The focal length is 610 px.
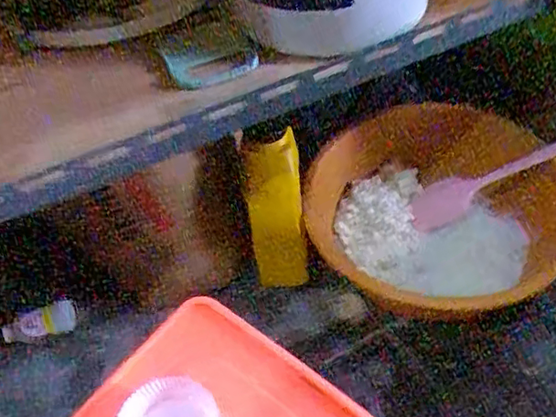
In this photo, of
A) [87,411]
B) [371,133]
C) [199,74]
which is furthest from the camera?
[371,133]

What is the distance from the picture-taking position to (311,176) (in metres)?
0.705

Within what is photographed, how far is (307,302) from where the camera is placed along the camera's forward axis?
72.0 cm

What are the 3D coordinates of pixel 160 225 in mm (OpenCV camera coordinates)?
(-119, 17, 618)

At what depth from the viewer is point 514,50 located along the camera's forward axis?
62.0cm

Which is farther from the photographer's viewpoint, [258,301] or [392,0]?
[258,301]

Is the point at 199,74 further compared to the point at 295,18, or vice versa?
the point at 199,74

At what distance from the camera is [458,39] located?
58.3 centimetres

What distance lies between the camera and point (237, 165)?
59.0cm

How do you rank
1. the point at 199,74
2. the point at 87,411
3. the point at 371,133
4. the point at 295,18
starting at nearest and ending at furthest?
1. the point at 87,411
2. the point at 295,18
3. the point at 199,74
4. the point at 371,133

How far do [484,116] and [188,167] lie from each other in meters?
0.341

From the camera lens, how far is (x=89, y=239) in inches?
23.30

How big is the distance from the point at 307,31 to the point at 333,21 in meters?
0.029

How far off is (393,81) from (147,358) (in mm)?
357

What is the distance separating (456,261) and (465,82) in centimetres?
19.9

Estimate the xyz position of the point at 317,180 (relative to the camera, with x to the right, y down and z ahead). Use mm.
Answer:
(47, -33, 717)

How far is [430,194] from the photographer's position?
0.711 meters

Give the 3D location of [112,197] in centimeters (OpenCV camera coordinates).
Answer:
(-15.0, -0.9, 55.0)

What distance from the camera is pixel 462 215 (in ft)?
2.256

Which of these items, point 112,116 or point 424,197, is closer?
point 112,116

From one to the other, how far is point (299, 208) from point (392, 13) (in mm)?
221

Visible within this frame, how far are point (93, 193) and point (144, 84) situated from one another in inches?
5.35

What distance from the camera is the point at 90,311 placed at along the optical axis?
0.681 metres
